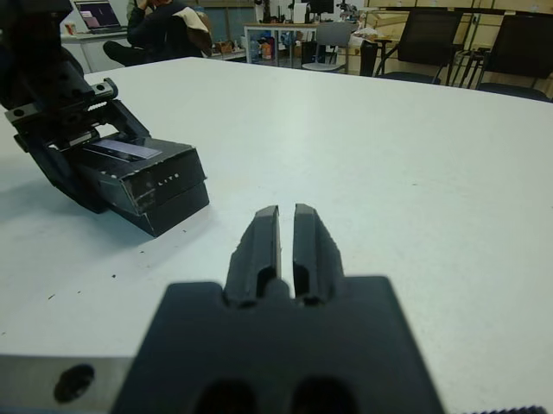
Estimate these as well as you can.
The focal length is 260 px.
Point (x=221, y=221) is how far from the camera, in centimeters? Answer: about 18.8 cm
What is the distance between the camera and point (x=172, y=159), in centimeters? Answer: about 16.5 cm
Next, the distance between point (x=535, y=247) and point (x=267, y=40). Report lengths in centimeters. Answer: about 423.1 cm
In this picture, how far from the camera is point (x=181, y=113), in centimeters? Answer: about 39.0 cm
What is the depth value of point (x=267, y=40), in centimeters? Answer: about 353.1 cm
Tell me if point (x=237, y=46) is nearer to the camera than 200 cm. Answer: no
